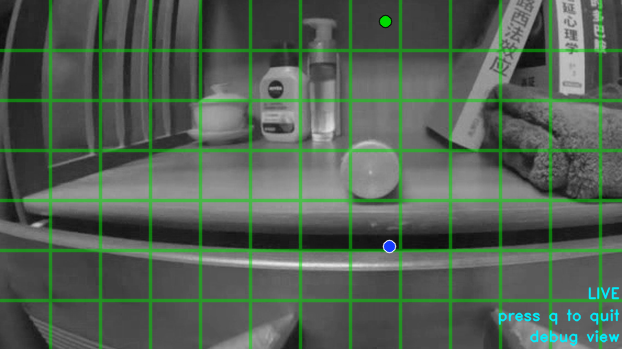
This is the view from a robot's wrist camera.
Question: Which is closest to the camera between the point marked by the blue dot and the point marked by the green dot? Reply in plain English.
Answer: The point marked by the blue dot is nearer the lens.

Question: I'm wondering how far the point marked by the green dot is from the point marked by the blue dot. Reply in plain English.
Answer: About 42.5 cm, straight-line.

